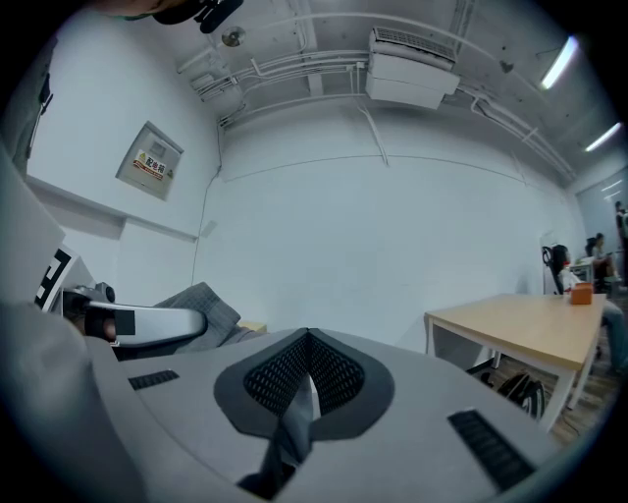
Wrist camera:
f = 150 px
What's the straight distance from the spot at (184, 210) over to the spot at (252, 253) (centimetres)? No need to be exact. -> Just about 70 centimetres.
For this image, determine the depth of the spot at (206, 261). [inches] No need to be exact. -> 47 inches.
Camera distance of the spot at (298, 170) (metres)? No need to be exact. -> Around 1.18 metres.
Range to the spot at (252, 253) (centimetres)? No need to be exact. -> About 113 centimetres from the camera.
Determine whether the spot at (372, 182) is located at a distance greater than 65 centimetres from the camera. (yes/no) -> yes
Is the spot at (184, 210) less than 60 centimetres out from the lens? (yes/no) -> no
